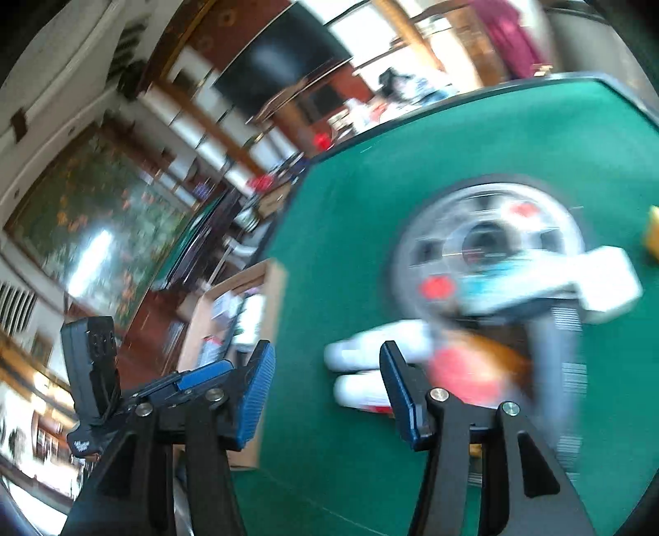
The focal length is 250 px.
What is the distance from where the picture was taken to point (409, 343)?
179 mm

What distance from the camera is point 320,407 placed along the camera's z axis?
0.232m

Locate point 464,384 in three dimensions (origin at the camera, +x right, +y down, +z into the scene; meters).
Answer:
(0.085, 0.064, 0.131)

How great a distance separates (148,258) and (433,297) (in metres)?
3.208

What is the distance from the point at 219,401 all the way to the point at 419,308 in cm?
19.9

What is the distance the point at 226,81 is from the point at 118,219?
1.994 m

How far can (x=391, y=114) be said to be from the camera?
1.494 meters

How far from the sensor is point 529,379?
0.369ft

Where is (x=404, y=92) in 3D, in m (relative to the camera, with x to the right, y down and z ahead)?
(0.523, -1.267, 1.320)

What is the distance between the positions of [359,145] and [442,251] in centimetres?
43.2

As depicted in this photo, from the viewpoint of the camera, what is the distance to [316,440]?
0.690 ft

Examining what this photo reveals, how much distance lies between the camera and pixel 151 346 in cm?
228.9

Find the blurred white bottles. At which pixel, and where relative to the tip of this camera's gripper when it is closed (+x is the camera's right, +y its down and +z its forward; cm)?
[370,351], offset (3.4, 2.2, 7.1)

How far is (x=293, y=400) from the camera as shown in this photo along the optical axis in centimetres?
25.9

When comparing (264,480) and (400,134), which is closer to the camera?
(264,480)

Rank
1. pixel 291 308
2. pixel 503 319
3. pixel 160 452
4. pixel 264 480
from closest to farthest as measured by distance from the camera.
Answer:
pixel 160 452, pixel 503 319, pixel 264 480, pixel 291 308

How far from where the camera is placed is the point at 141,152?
241.8cm

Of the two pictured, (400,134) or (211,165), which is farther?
(211,165)
